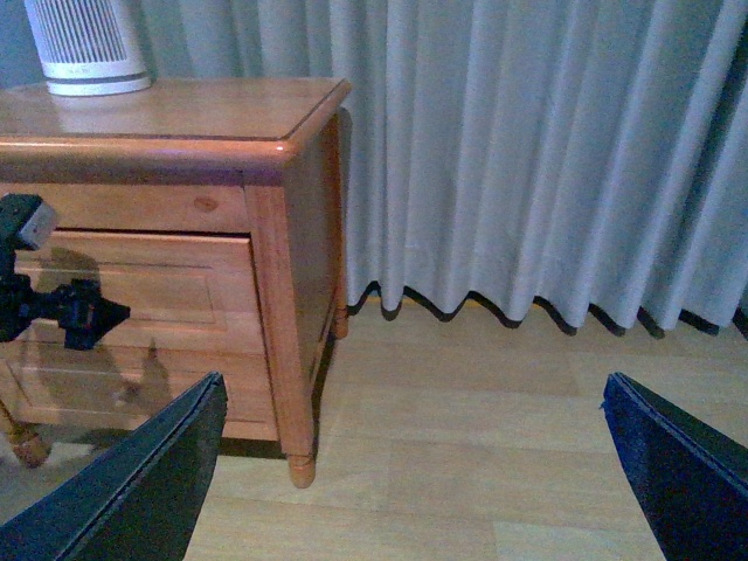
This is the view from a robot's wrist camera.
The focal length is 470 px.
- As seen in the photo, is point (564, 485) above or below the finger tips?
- Below
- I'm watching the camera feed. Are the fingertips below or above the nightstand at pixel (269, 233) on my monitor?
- Below
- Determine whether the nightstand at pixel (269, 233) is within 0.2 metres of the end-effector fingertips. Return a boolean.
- False
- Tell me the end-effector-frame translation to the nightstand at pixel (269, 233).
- Left 0.113 metres, then down 0.116 metres, then forward 0.350 metres
